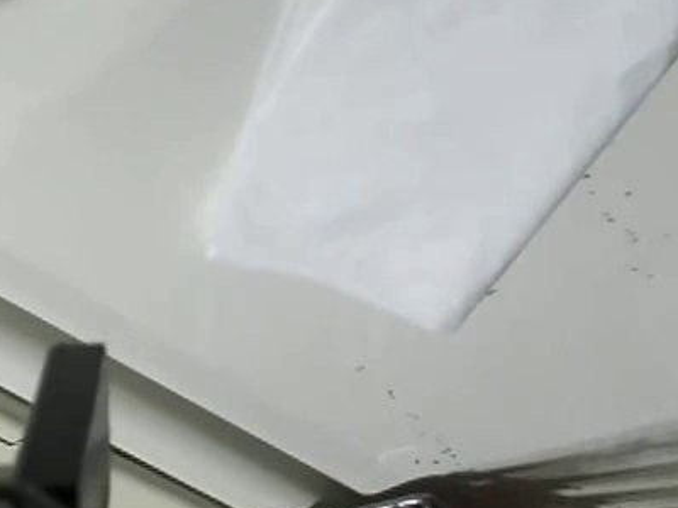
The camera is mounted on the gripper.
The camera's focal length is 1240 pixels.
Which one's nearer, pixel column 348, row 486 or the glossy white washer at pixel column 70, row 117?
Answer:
The glossy white washer at pixel column 70, row 117
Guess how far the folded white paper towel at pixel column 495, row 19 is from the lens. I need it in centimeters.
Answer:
28.5 centimeters
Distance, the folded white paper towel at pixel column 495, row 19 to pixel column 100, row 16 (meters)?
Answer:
0.092 meters
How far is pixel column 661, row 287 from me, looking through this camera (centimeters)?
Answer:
36.1 centimeters
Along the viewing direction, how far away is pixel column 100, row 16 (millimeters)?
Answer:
291 millimeters
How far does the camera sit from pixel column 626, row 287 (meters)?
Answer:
0.362 meters
